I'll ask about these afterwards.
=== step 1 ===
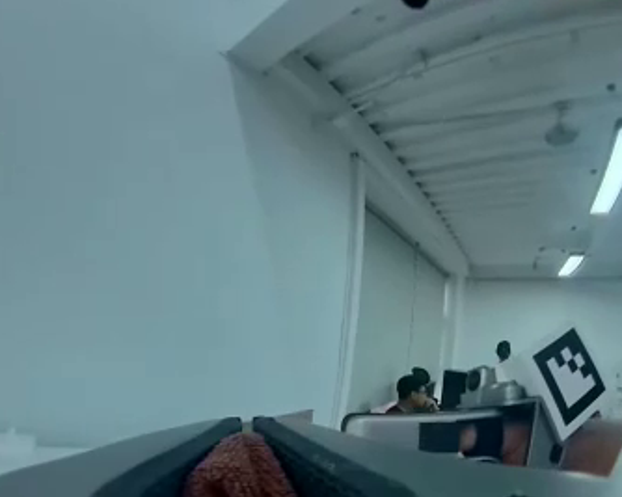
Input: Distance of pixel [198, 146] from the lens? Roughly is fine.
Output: Pixel [198, 146] appears at a camera distance of 1.01 metres.
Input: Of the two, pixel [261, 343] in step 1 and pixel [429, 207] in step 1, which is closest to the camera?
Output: In the depth comparison of pixel [261, 343] in step 1 and pixel [429, 207] in step 1, the closer one is pixel [261, 343] in step 1.
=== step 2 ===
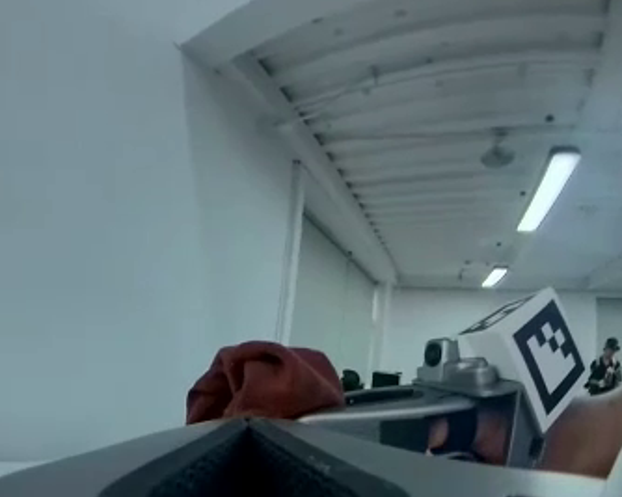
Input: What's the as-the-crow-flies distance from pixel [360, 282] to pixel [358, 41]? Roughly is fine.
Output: The segment joining pixel [360, 282] and pixel [358, 41] has a length of 3.07 metres.
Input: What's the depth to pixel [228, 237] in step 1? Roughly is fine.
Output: Pixel [228, 237] in step 1 sits 1.07 metres from the camera.
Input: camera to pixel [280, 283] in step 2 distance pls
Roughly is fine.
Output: Pixel [280, 283] in step 2 lies at roughly 1.72 metres from the camera.
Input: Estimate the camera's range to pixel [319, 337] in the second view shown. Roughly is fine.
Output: In camera coordinates, pixel [319, 337] in the second view shown has a depth of 2.67 metres.
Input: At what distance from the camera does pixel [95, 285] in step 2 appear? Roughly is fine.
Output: Measured from the camera, pixel [95, 285] in step 2 is 0.68 metres away.
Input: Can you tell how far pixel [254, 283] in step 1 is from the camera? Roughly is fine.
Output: Pixel [254, 283] in step 1 appears at a camera distance of 1.15 metres.
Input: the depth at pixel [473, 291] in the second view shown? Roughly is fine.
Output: Pixel [473, 291] in the second view shown is at a depth of 4.47 metres.
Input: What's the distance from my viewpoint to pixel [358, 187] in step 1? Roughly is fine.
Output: The range from the camera to pixel [358, 187] in step 1 is 1.95 metres.
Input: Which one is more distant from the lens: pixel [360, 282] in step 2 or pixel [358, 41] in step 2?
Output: Seen from the camera, of pixel [360, 282] in step 2 and pixel [358, 41] in step 2 the further one is pixel [360, 282] in step 2.
